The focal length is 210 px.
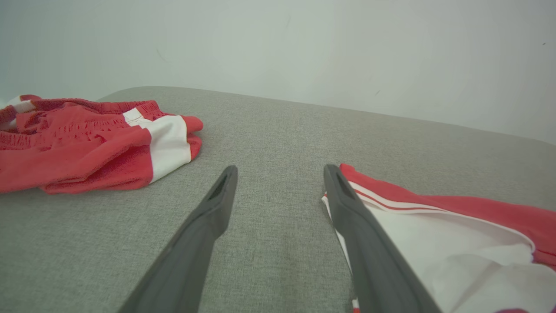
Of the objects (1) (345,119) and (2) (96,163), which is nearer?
(2) (96,163)

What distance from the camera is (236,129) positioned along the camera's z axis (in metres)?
0.282

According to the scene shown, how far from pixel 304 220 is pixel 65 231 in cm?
19.1

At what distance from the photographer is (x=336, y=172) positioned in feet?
0.320

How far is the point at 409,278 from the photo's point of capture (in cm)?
5.6

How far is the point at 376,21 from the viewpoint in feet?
1.527

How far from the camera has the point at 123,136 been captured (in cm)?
18.2

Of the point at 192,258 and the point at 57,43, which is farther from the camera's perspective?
the point at 57,43

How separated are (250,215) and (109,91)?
660 mm

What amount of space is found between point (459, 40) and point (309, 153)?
535 mm

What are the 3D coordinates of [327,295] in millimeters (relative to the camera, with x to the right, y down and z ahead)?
(34, 90, 143)

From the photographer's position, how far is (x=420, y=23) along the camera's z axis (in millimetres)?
463

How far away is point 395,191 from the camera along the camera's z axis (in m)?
0.200

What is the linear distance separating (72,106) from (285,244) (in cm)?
30.8

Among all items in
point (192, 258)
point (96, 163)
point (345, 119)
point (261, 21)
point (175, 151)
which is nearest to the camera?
point (192, 258)

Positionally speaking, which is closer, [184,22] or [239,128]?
[239,128]

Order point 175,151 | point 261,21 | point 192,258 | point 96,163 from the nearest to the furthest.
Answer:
point 192,258 → point 96,163 → point 175,151 → point 261,21

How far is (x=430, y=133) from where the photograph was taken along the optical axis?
0.357 metres

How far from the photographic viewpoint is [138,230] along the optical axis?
0.163 m

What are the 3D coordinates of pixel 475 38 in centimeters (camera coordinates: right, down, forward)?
(47.1, -30.5, 47.2)

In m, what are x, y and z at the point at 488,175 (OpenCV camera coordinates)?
(0.279, 0.013, 0.267)

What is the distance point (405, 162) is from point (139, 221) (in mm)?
295

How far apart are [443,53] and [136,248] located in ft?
2.299
